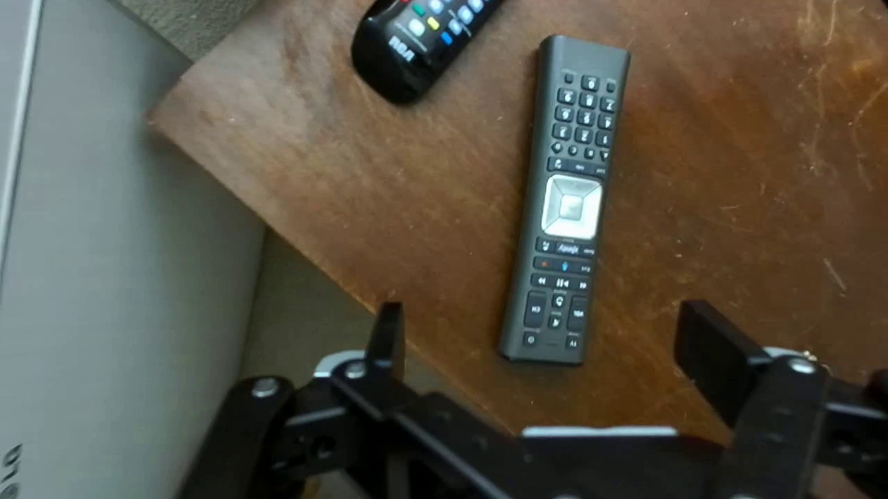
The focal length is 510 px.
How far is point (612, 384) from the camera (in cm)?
32.3
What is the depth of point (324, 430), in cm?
11.2
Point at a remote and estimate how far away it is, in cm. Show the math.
Location: (581, 73)
Endpoints: (540, 361), (586, 42)
Size in pixels = √((586 − 540)² + (361 − 42)²) = 322 px
Real size ≈ 17.8 cm
Depth = focal length × real size / size in pixels = 510 × 17.8 / 322 = 28.2 cm
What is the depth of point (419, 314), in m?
0.292
